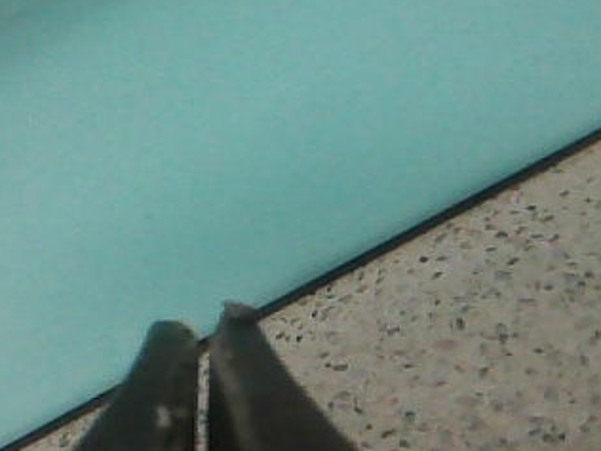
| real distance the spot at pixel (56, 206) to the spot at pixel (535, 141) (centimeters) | 10.2 |
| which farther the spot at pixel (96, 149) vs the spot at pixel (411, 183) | spot at pixel (411, 183) |
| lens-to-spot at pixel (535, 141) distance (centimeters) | 20.7 |
